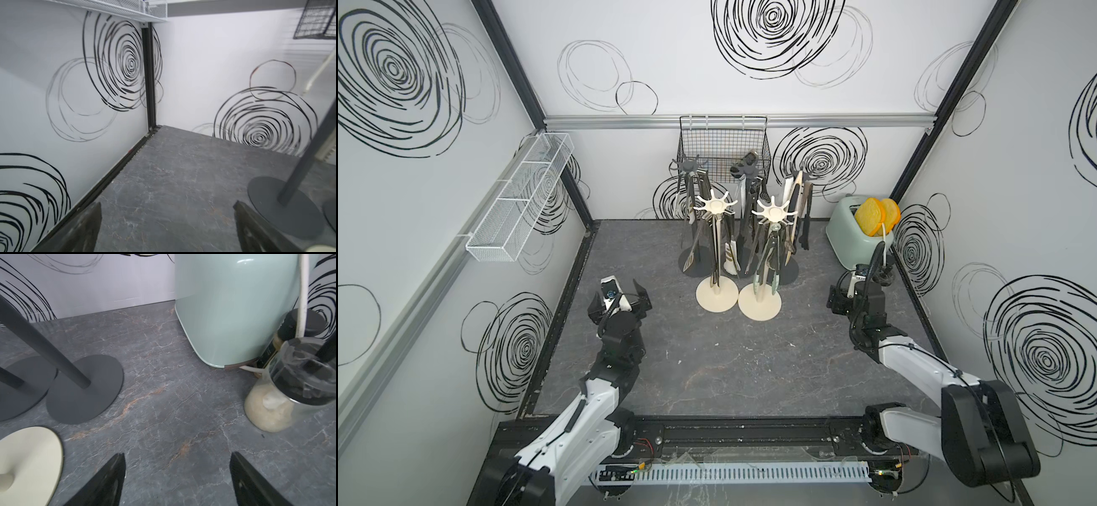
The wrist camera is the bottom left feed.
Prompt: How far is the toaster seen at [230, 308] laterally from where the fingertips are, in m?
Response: Right: 0.063 m

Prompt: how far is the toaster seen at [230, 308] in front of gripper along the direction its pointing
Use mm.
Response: 125 mm

